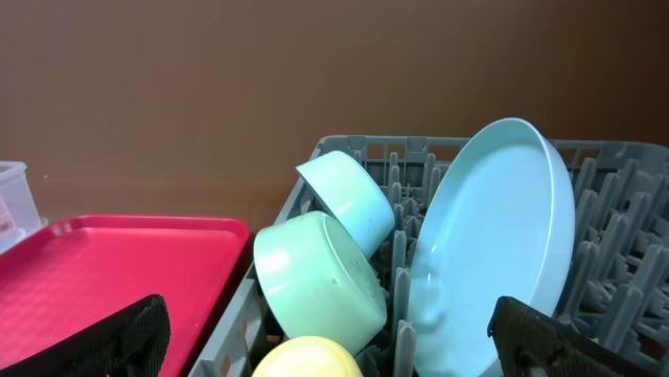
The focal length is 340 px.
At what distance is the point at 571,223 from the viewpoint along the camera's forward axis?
6.33 inches

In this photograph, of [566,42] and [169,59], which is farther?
[169,59]

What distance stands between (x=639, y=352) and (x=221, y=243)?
43.8cm

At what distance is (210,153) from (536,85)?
0.564 metres

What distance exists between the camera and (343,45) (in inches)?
20.89

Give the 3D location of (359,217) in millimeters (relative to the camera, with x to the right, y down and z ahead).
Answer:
(24, 26, 297)

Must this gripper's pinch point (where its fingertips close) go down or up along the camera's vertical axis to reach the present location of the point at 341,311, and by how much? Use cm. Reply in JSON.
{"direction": "down", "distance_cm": 4.4}

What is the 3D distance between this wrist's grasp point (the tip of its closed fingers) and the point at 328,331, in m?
0.132

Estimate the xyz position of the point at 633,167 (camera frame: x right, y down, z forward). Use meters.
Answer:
(0.434, -0.030, 0.481)

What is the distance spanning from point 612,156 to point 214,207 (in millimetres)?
609

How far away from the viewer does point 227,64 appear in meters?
0.559

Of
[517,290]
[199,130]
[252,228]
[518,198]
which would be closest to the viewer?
[517,290]

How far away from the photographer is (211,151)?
627 millimetres

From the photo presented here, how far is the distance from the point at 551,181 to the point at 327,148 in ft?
1.224

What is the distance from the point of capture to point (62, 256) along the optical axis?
17.12 inches

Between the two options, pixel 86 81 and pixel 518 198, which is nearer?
pixel 518 198

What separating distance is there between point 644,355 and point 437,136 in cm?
38.5

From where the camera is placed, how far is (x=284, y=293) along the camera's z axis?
214 millimetres

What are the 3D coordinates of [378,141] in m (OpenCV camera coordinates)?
(0.073, -0.069, 0.516)

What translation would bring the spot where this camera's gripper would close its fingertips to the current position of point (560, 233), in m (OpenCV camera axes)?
(0.108, -0.014, 0.063)

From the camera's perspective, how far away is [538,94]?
534mm

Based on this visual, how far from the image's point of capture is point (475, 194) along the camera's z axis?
0.967 feet

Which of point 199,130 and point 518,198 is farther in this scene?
point 199,130

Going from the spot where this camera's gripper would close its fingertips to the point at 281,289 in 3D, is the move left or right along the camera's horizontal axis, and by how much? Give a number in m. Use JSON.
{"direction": "left", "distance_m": 0.031}

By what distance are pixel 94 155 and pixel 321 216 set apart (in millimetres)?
607

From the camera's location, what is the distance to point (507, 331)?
88mm

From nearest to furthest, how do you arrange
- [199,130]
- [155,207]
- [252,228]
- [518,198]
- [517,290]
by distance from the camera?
[517,290], [518,198], [252,228], [155,207], [199,130]
